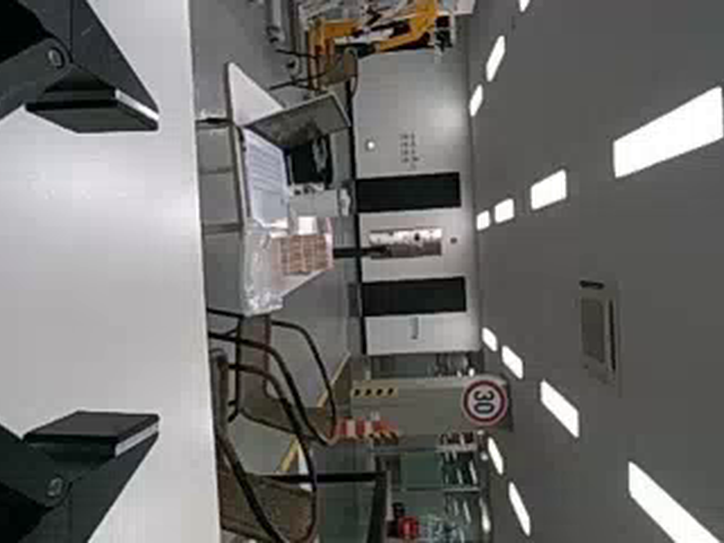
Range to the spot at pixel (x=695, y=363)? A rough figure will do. 2.8 metres
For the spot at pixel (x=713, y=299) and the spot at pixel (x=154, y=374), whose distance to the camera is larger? the spot at pixel (x=713, y=299)
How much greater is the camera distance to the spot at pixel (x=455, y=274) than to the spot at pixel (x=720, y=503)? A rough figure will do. 6.5 metres
